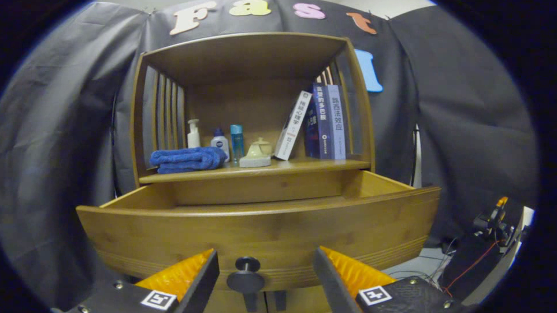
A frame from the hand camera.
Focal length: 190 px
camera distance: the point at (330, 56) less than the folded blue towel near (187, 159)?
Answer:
no
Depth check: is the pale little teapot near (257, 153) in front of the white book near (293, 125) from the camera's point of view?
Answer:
yes
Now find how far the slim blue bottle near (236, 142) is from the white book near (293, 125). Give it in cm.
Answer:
around 21 centimeters
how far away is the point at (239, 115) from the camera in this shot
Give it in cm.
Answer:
around 73 centimeters
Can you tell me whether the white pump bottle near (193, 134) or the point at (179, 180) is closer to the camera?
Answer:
the point at (179, 180)
